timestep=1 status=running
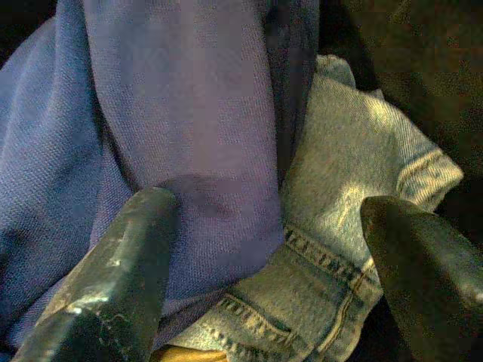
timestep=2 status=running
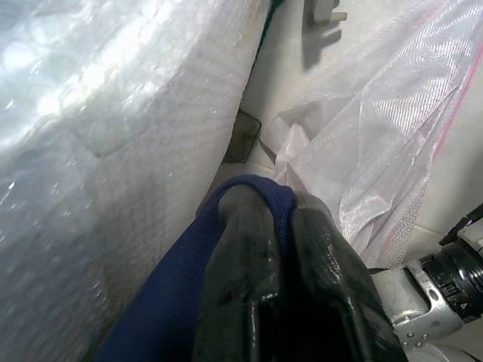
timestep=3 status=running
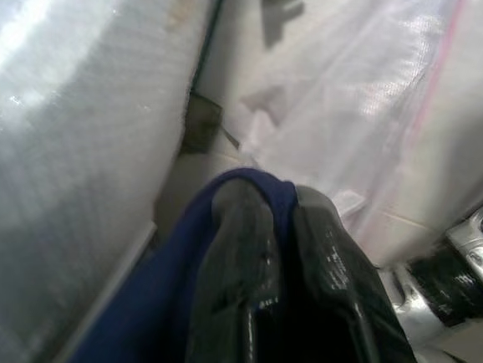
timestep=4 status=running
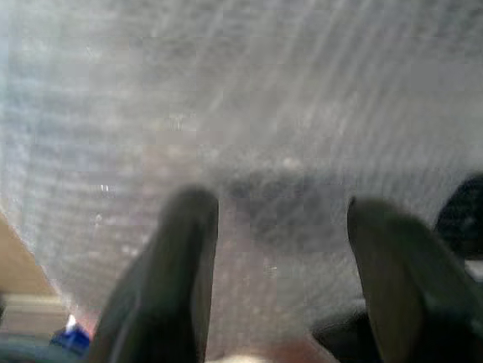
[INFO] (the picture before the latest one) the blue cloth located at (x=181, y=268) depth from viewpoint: 9.6 cm
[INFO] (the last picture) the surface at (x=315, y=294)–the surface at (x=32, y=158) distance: 13.8 cm
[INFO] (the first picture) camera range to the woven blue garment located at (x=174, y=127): 10.4 cm
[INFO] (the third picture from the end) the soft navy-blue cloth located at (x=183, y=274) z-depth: 10.7 cm
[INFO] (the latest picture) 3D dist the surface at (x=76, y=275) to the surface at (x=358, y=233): 11.9 cm
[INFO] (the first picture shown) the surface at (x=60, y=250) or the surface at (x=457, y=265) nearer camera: the surface at (x=457, y=265)
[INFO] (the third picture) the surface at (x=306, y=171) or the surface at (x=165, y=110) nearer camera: the surface at (x=165, y=110)
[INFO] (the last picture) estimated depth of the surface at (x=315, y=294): 17.4 cm
